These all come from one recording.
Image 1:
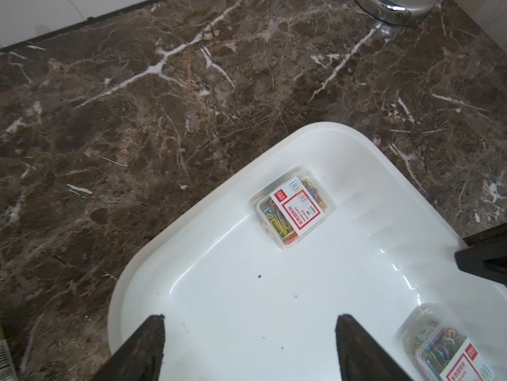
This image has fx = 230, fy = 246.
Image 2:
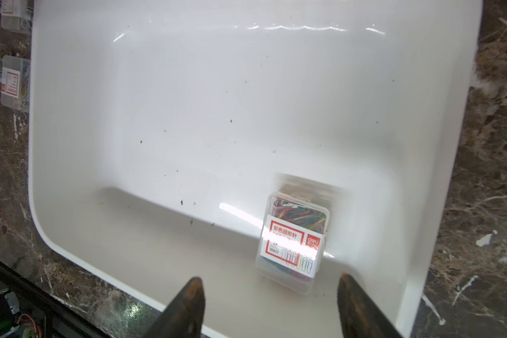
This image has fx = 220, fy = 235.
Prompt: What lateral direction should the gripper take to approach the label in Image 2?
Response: right

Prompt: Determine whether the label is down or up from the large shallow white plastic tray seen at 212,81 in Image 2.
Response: down

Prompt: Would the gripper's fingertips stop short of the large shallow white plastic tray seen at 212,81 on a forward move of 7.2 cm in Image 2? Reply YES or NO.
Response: YES

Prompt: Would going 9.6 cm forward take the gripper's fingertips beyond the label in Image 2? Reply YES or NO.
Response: YES

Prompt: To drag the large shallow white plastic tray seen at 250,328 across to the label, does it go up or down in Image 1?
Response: up

